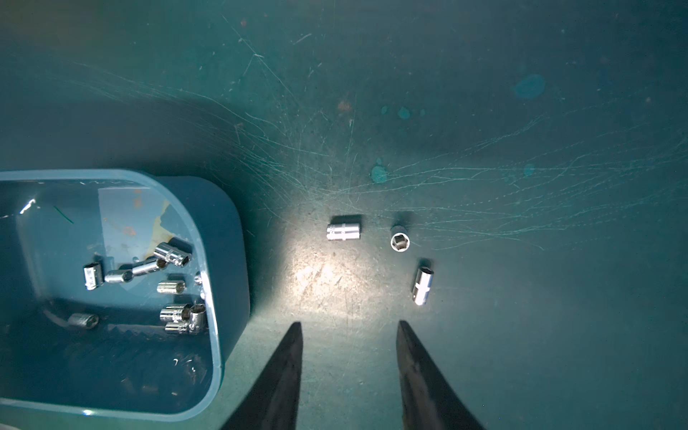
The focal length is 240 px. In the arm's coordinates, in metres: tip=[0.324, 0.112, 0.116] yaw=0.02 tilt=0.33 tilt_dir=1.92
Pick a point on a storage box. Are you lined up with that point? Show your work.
Storage box: at (230, 261)
Spot straight below the gripper: (363, 253)
Error right in the picture ≈ -0.095 m
Error up in the picture ≈ 0.002 m
Picture right, in the arm's axes = (cos(yaw), sin(yaw)) = (cos(0.02), sin(0.02)) = (1.000, 0.020)
Picture up, in the arm's axes = (-sin(yaw), cos(yaw)) = (-0.020, 1.000)
Move = error right · picture right + error up · picture up = -0.095 · (1.000, 0.020) + 0.002 · (-0.020, 1.000) = (-0.095, 0.000) m
New position = tip + move = (0.324, 0.112) + (-0.095, 0.000) = (0.229, 0.112) m
Distance to move = √((-0.095)² + 0.000²) = 0.095 m
Lined up (within 0.02 m)? 0.095 ≥ 0.02, so no
